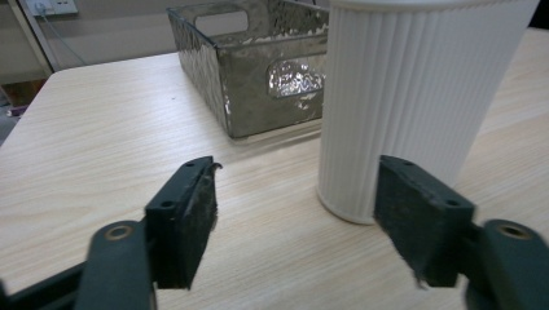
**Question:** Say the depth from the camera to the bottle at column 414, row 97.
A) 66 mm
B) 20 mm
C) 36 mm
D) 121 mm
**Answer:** D

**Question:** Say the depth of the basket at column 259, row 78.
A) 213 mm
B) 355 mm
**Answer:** A

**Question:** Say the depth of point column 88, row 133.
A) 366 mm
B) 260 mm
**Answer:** B

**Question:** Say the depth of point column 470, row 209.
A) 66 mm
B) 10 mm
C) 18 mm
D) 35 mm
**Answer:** A

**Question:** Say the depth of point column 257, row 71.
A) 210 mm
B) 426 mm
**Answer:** A

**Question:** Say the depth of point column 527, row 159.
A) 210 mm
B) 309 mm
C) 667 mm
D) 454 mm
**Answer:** A

